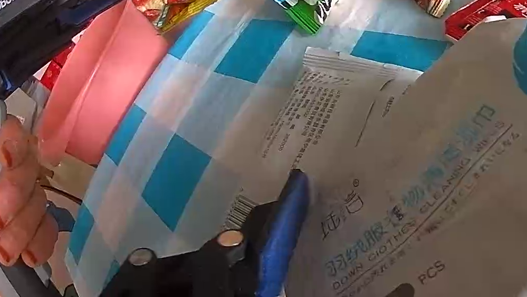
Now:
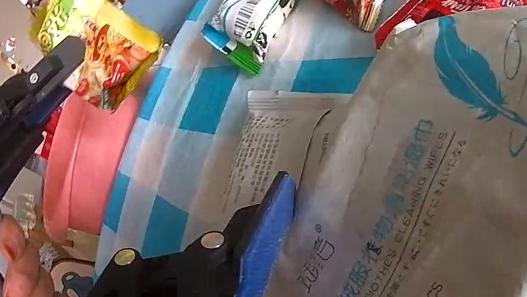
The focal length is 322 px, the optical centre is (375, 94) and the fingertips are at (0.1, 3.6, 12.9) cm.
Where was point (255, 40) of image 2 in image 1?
[320, 1]
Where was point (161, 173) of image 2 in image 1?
[184, 113]
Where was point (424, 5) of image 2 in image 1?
[497, 4]
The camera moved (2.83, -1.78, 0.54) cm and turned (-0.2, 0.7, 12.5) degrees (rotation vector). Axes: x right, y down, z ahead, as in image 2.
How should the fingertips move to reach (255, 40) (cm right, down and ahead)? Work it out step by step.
Match in image 1: (320, 1)
Lens distortion: too large to triangulate
Depth ≈ 20.5 cm
Right of the camera ≈ -8.0 cm
Down from the camera ≈ -3.6 cm
From the fingertips = (right, down, depth) - fingertips = (-8.0, -3.6, 20.5) - (0.1, 3.6, 12.9) = (-8.1, -7.2, 7.6) cm
Would closing now pinch that exact spot? no
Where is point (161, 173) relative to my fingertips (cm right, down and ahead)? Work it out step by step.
Match in image 1: (184, 113)
Lens distortion: too large to triangulate
Depth ≈ 20.8 cm
Right of the camera ≈ -16.9 cm
Down from the camera ≈ 6.3 cm
From the fingertips = (right, down, depth) - fingertips = (-16.9, 6.3, 20.8) - (0.1, 3.6, 12.9) = (-17.0, 2.7, 7.9) cm
Would closing now pinch that exact spot? no
